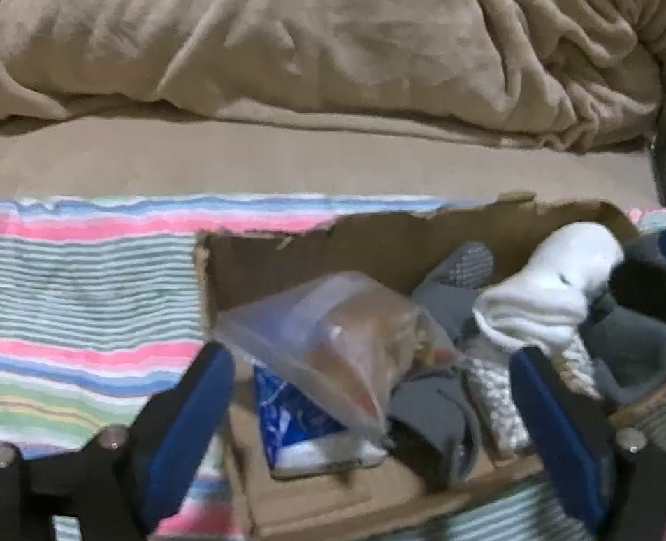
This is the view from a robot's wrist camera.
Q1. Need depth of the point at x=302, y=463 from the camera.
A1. It's about 165 mm away.

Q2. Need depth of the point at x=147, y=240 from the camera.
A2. It's about 236 mm away.

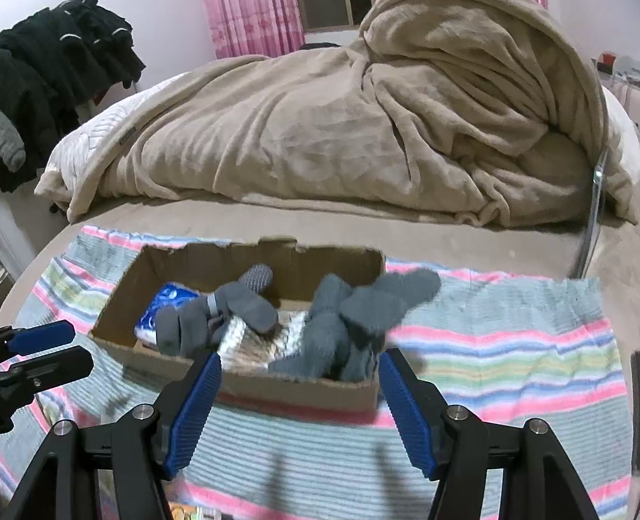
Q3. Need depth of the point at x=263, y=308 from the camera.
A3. It's about 237 mm away.

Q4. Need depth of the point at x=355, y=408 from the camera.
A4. It's about 193 mm away.

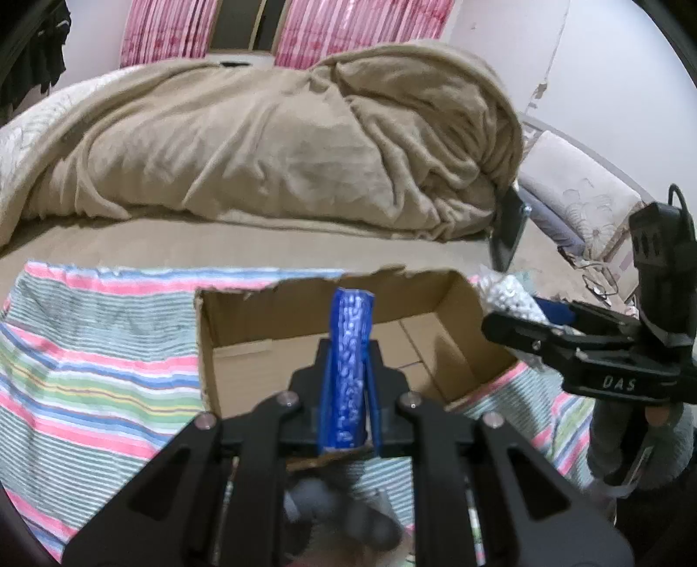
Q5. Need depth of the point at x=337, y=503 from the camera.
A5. It's about 130 mm away.

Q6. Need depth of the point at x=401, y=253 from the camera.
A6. It's about 451 mm away.

